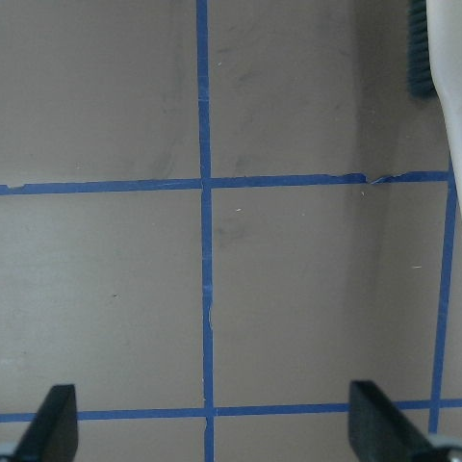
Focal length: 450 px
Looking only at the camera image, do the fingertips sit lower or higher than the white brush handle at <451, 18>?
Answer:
lower
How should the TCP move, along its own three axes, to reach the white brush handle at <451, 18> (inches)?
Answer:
right: 8.1 inches, up: 8.2 inches, forward: 8.3 inches
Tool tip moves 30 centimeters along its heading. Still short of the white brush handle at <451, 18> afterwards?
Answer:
no
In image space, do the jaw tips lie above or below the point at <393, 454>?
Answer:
above
